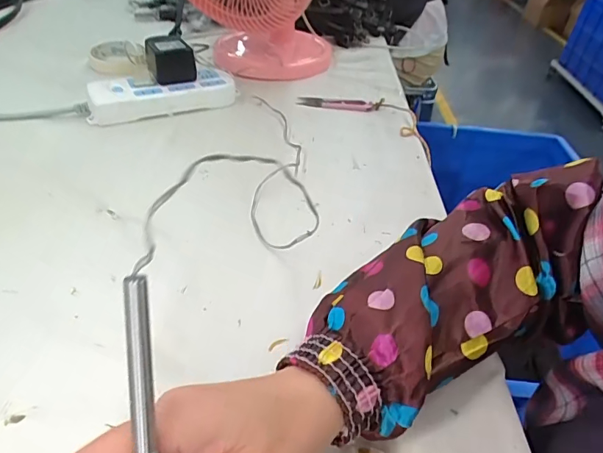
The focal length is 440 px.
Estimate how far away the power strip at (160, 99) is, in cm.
57.9
